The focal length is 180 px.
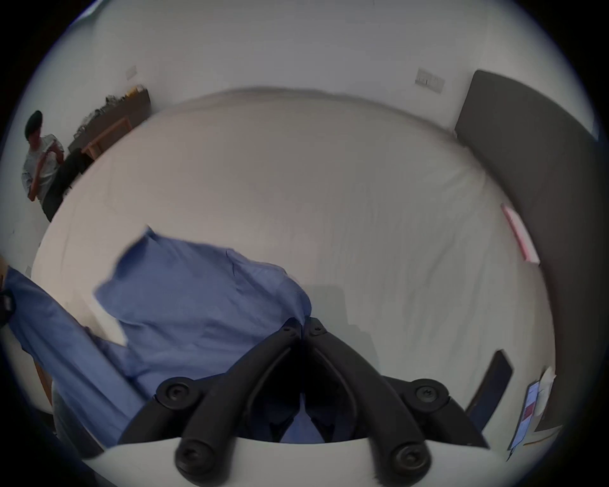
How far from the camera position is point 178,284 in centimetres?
17.6

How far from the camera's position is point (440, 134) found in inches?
22.96

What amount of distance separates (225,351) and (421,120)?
3.752 ft

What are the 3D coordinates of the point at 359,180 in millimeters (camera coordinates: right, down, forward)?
(96, -110, 294)

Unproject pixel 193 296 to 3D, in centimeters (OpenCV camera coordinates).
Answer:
(-12.2, 5.8, 16.9)

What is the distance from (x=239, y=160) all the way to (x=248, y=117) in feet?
0.944

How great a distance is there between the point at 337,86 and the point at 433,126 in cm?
55.8

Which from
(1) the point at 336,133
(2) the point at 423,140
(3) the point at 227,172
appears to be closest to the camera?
(3) the point at 227,172

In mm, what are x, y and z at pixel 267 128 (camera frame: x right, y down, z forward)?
(-100, -308, 411)

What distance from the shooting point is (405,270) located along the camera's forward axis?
0.205 meters

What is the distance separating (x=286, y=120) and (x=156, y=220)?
1.417ft

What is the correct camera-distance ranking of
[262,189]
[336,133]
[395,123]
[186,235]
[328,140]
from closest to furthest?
[186,235] < [262,189] < [328,140] < [336,133] < [395,123]

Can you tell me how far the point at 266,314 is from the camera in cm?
16.2

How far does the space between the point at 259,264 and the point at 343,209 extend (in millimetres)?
141

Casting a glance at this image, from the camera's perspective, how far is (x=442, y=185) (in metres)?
0.320

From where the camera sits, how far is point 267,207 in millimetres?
249

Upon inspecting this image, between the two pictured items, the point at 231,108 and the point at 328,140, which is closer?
the point at 328,140

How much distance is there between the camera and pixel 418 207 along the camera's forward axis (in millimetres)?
269

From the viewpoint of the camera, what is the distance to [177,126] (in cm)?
49.0

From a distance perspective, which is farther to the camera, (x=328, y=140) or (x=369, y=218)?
(x=328, y=140)

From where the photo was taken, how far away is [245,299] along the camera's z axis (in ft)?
0.562

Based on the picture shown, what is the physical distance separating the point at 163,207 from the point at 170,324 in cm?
20.7

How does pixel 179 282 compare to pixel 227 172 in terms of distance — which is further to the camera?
pixel 227 172
